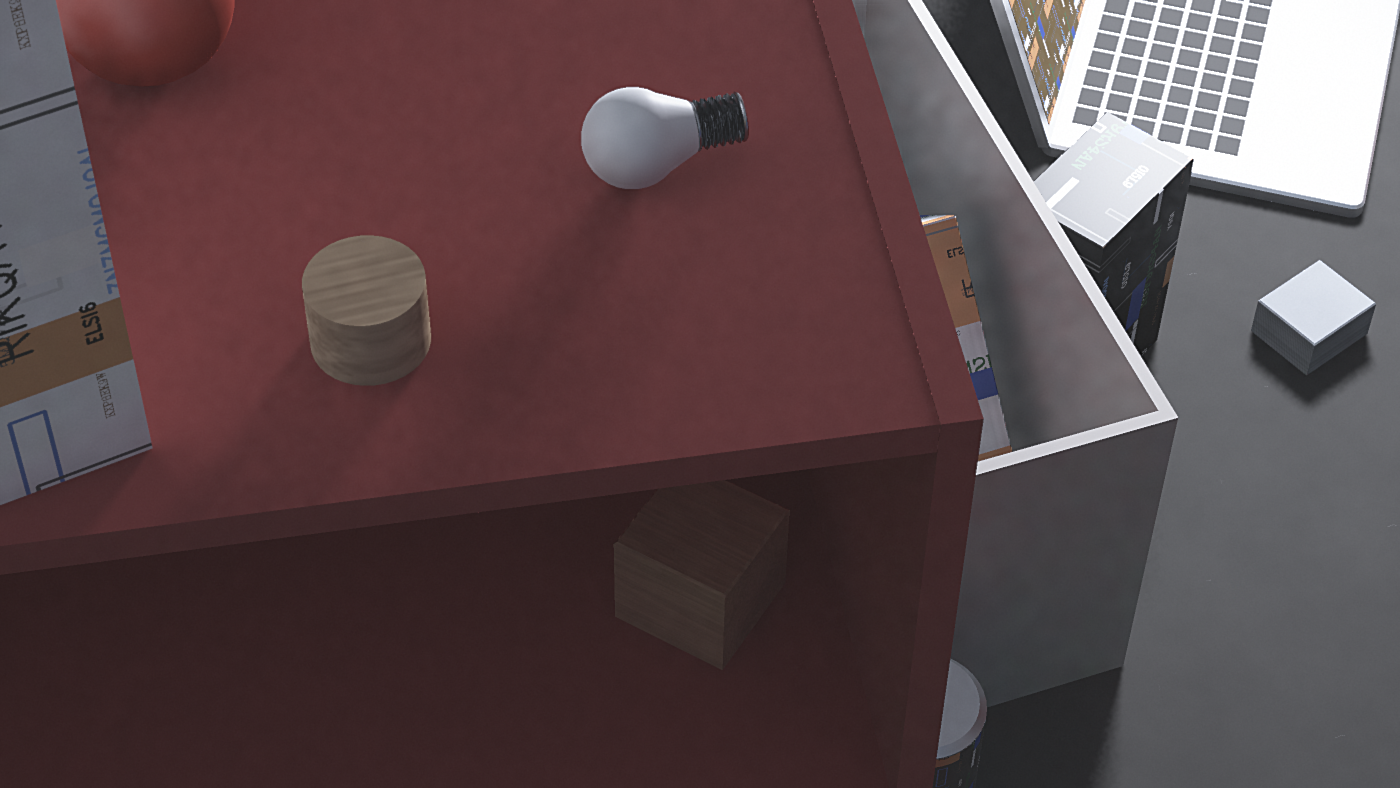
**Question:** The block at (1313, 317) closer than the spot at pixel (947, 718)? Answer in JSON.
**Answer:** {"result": false}

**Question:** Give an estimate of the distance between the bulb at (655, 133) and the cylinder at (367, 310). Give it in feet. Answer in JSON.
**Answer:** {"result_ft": 0.4}

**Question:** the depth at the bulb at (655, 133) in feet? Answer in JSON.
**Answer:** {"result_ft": 2.9}

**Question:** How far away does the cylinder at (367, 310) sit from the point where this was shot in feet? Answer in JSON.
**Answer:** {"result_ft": 2.7}

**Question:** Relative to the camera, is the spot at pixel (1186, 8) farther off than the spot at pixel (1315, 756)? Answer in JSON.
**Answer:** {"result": true}

